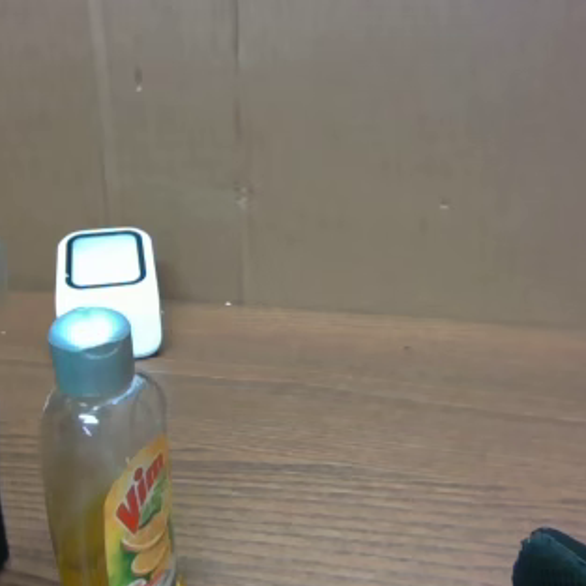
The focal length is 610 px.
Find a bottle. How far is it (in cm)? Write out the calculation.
Pixel: (105, 452)
Endpoints: (45, 494), (169, 480)
Size in pixels = sqrt((169 - 45)**2 + (494 - 480)**2) = 125 px
Physical size ~ 5.1 cm
Distance = focal length * physical size / size in pixels = 610 * 5.1 / 125 = 24.9 cm
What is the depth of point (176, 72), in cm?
57.4
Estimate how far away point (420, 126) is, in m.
0.54
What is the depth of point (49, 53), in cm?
59.8
